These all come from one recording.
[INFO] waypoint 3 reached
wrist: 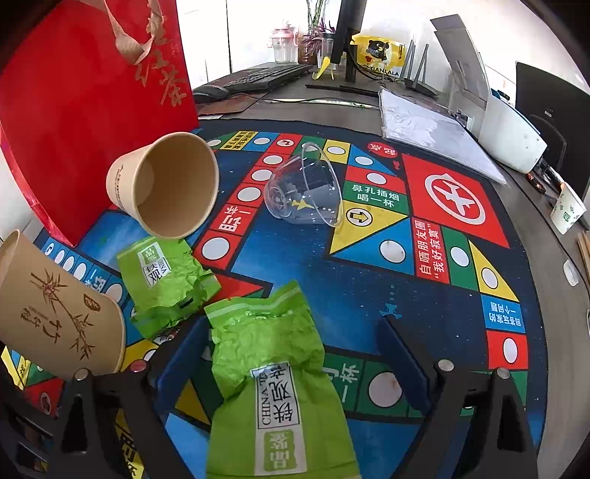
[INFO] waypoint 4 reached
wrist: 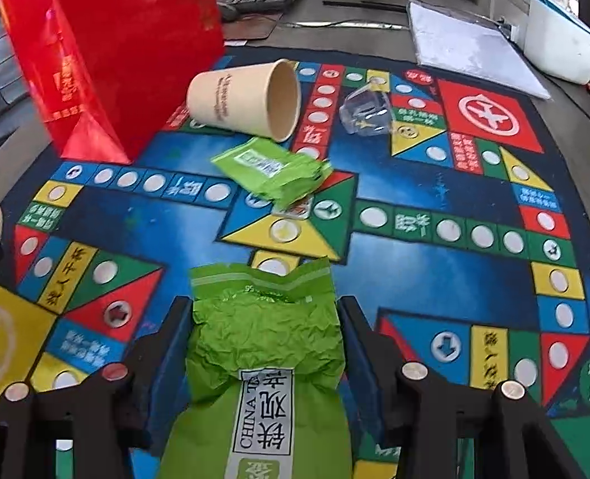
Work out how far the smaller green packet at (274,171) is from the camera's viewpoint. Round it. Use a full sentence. The distance between the lens and the smaller green packet at (274,171) is 27 cm.
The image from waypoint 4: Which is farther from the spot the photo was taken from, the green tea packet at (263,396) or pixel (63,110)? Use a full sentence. In terms of distance to the camera, between the green tea packet at (263,396) and pixel (63,110) the larger belongs to pixel (63,110).
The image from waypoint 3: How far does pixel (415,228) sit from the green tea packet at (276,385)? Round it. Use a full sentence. Going straight from the green tea packet at (276,385) to pixel (415,228) covers 15 cm.
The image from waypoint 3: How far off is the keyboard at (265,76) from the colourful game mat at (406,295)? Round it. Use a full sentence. distance from the colourful game mat at (406,295) to the keyboard at (265,76) is roughly 58 cm
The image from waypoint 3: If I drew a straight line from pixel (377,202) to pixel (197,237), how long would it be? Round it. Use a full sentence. Pixel (377,202) and pixel (197,237) sit about 15 cm from each other.
